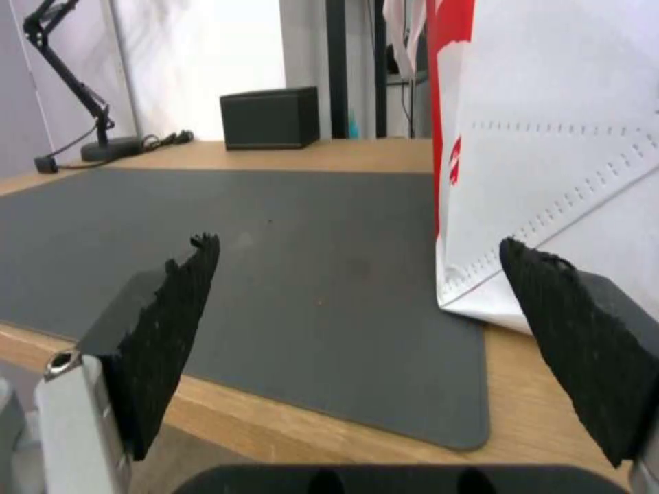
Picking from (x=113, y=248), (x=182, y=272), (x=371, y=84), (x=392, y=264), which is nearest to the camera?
(x=182, y=272)

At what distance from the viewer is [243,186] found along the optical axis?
0.557 m

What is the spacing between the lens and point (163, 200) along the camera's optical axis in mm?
534

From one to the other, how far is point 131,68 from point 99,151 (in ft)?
0.947

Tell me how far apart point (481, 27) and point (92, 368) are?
21.6 cm

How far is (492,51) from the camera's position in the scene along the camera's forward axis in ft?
0.612

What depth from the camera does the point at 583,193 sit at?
17.3 cm

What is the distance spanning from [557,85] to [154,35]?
1.071m

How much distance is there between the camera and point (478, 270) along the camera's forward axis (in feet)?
0.716

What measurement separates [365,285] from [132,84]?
1.060 metres

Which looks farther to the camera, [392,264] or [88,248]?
[88,248]

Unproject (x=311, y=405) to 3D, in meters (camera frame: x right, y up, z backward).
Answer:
(-0.011, -0.067, -0.193)

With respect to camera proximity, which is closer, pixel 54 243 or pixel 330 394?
pixel 330 394

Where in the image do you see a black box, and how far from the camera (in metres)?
[269, 118], 0.750 metres

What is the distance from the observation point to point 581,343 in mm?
87

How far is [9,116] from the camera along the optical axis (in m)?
1.024

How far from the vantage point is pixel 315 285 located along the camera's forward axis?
0.302m

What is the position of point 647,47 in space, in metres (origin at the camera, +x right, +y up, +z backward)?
(0.142, 0.069, -0.146)
